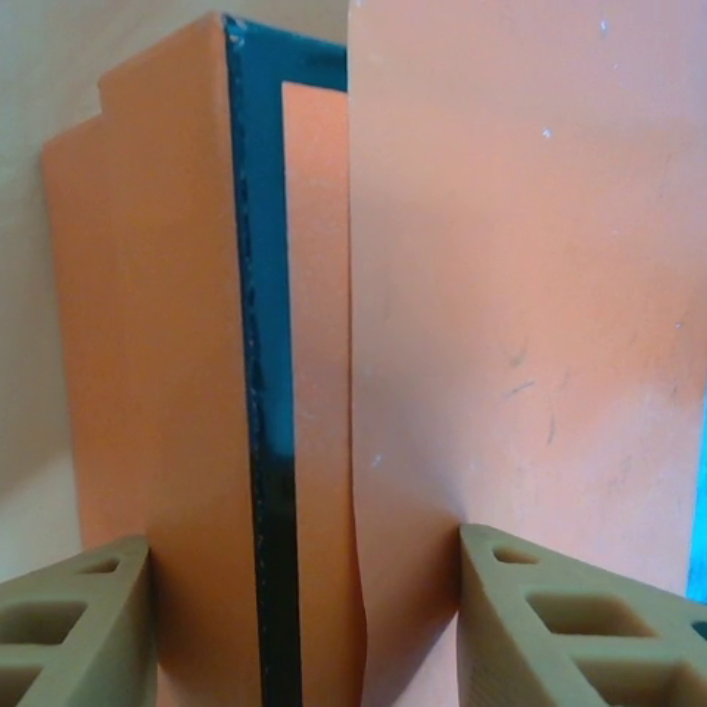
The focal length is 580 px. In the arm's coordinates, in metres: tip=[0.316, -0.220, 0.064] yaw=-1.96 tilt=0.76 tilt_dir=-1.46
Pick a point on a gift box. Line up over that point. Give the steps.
Gift box: at (264, 442)
Spot straight below the gripper: (302, 559)
Error right in the image ≈ -0.021 m
Error up in the image ≈ 0.028 m
Image right, in the arm's axes = (cos(yaw), sin(yaw)) = (cos(-1.96), sin(-1.96)) = (-0.379, -0.925)
Image up, in the arm's axes = (-sin(yaw), cos(yaw)) = (0.925, -0.379)
Move = error right × image right + error up × image up = -0.021 × (-0.379, -0.925) + 0.028 × (0.925, -0.379) = (0.034, 0.009) m
New position = tip + move = (0.316, -0.220) + (0.034, 0.009) = (0.350, -0.211) m
Distance to move = √(0.034² + 0.009²) = 0.035 m
Lined up to begin with (within 0.02 m)? 0.035 ≥ 0.02, so no
